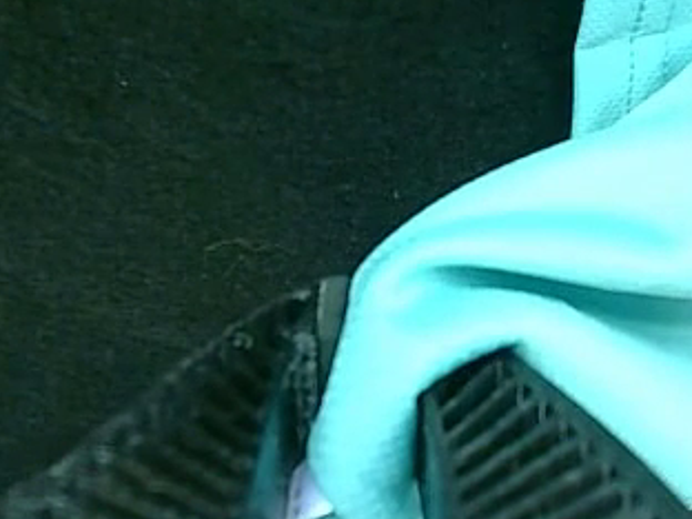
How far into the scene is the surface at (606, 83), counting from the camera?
Looks like 160 mm.

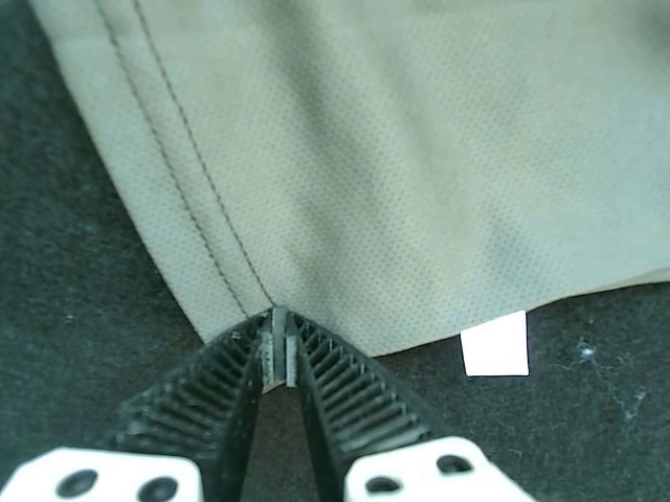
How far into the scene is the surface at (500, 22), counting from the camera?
Looks like 142 mm.

